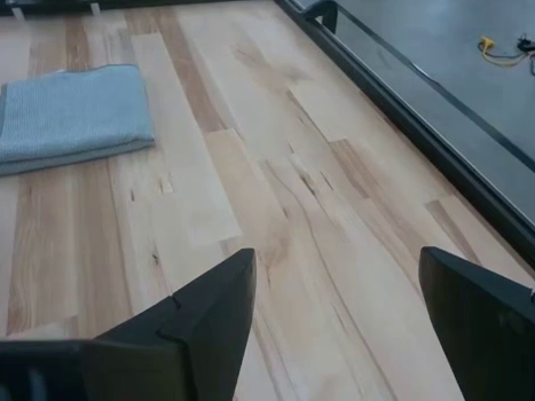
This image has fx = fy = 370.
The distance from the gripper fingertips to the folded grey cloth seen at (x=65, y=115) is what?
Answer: 39.6 centimeters
